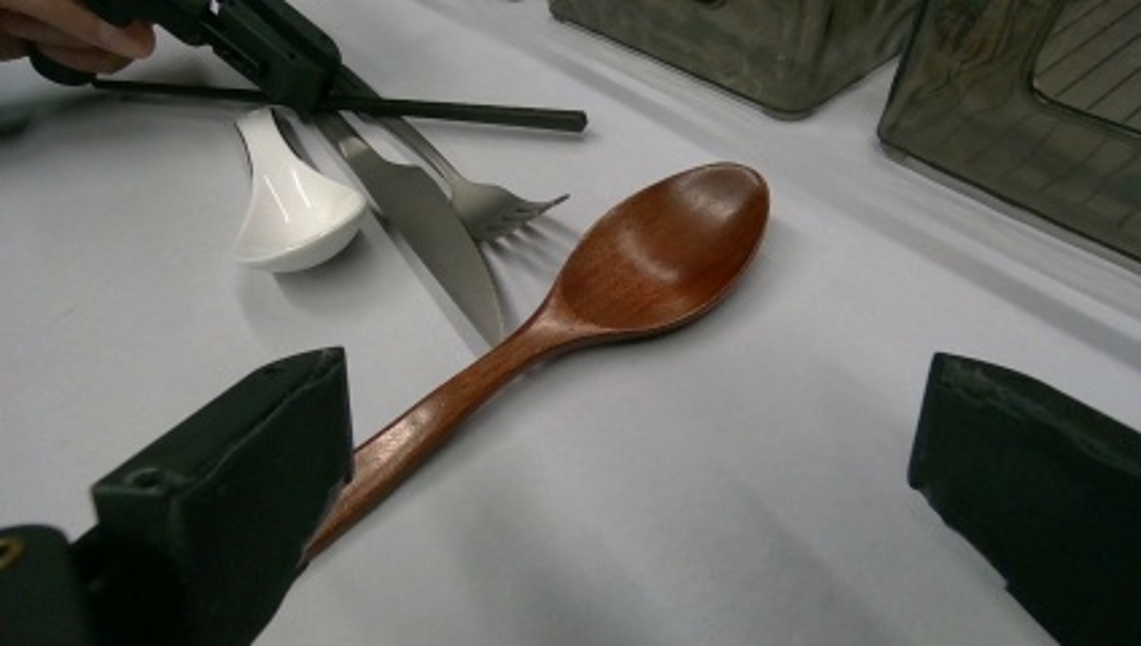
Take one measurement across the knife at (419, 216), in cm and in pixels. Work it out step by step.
True span ≈ 1.8 cm
Endpoints: (402, 231), (444, 197)
Apparent span = √((444 - 402)² + (231 - 197)²) = 54 px
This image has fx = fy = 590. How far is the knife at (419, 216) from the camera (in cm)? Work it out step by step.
Depth = focal length × true span / apparent span = 590 × 1.8 / 54 = 19.7 cm
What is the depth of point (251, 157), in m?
0.21
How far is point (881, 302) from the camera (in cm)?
15.3
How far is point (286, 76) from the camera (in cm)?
22.8
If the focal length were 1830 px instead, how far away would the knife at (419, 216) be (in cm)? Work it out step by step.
Depth = focal length × true span / apparent span = 1830 × 1.8 / 54 = 61.0 cm
